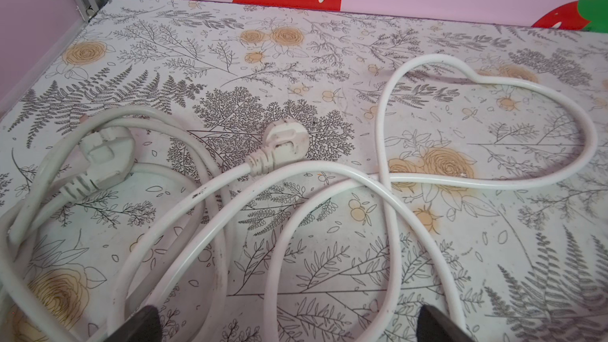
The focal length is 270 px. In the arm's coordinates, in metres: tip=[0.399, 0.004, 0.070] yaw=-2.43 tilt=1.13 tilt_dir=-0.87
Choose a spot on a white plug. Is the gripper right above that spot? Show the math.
White plug: pixel (284, 148)
Where the gripper would land: (290, 339)
Offset right in the picture: about -0.005 m
Offset up in the picture: about 0.094 m
Picture right, in the arm's axes = (cos(yaw), sin(yaw)) = (cos(-2.43), sin(-2.43)) = (-0.757, -0.653)
Picture up, in the arm's axes = (-sin(yaw), cos(yaw)) = (0.653, -0.757)
Move = offset right * picture right + offset up * picture up = -0.005 * (-0.757, -0.653) + 0.094 * (0.653, -0.757) = (0.065, -0.068) m
New position = tip + move = (0.399, 0.004) + (0.065, -0.068) = (0.464, -0.064) m
Length of the move = sqrt(0.065^2 + (-0.068)^2) = 0.094 m
Lined up (within 0.02 m)? 0.094 >= 0.02, so no
